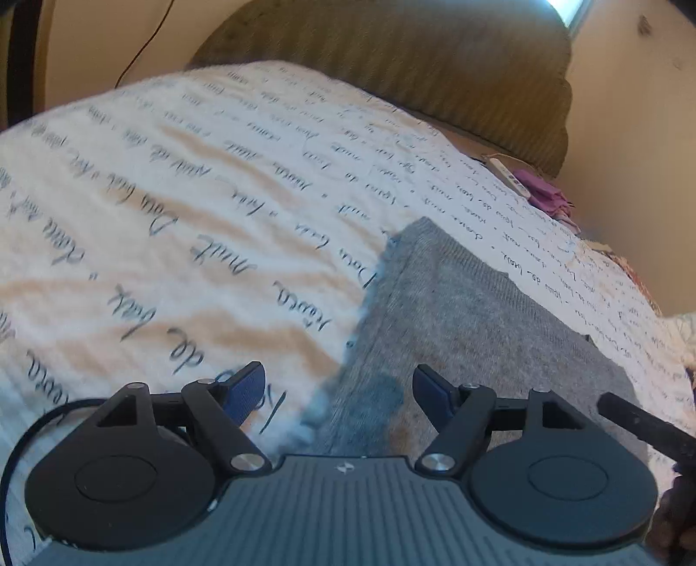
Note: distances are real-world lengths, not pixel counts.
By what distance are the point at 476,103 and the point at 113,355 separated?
1377 millimetres

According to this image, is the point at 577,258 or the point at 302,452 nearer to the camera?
the point at 302,452

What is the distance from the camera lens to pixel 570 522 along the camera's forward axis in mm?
35

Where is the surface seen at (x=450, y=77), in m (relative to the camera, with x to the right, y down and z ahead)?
(0.382, -0.765, 0.922)

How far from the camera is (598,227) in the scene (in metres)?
1.53

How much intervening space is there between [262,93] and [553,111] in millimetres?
1608

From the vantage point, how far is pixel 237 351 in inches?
6.28

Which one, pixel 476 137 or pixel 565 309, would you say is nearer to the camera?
pixel 565 309

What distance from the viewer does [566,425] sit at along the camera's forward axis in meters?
0.07

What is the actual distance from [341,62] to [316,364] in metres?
0.92

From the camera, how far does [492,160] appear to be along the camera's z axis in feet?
2.82

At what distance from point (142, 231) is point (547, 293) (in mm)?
452

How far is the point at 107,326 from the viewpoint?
0.437 feet

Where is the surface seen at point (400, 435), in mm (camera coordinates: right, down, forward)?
(29, 70, 147)

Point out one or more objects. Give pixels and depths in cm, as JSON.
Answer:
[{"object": "bedspread", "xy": [152, 227], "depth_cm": 18.3}]

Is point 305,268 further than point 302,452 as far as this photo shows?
Yes

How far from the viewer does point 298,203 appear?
0.26 metres

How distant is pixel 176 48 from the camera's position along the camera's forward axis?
1.803 feet
